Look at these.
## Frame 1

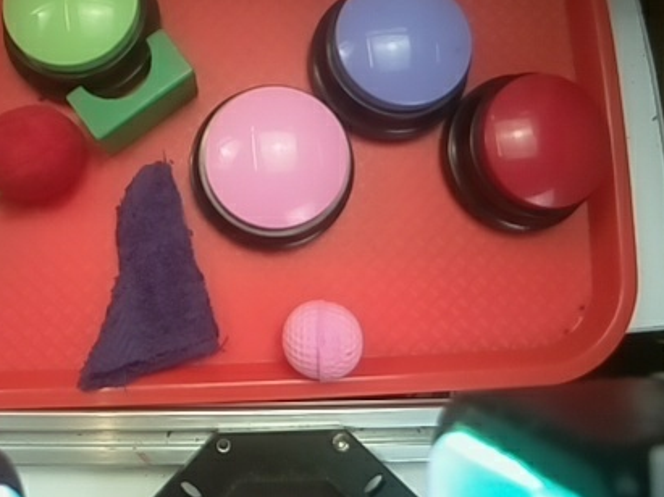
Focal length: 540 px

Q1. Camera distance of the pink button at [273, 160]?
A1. around 0.260m

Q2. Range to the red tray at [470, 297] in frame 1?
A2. around 0.305m

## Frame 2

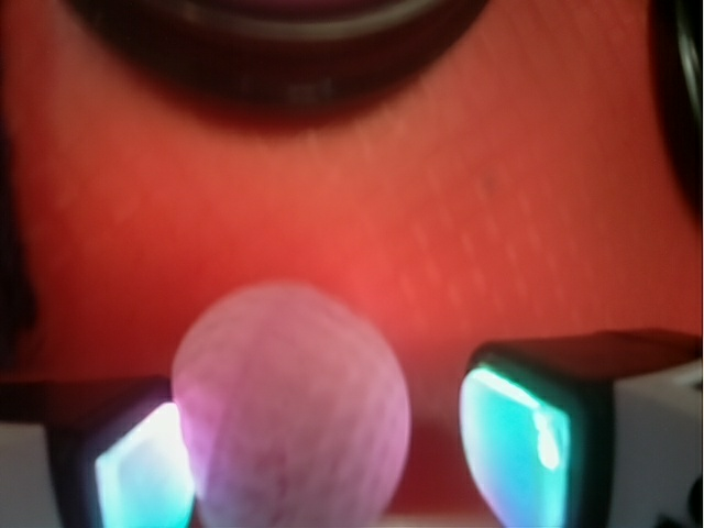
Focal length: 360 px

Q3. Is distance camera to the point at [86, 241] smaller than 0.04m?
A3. no

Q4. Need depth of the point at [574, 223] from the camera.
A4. around 0.089m

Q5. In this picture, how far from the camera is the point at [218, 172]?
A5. around 0.069m

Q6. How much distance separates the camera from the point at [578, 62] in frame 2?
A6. around 0.084m

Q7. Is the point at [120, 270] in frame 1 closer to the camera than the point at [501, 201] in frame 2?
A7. no

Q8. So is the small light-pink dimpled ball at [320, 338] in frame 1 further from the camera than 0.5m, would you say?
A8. no

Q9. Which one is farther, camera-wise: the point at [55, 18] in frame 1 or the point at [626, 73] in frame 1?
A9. the point at [626, 73] in frame 1

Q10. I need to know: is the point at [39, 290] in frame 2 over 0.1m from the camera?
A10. no

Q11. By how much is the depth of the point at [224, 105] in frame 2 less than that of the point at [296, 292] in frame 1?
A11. 0.219m

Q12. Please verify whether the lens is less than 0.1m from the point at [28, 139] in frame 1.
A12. no

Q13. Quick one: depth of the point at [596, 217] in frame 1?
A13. around 0.320m

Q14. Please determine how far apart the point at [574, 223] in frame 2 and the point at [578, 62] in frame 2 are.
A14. around 0.040m

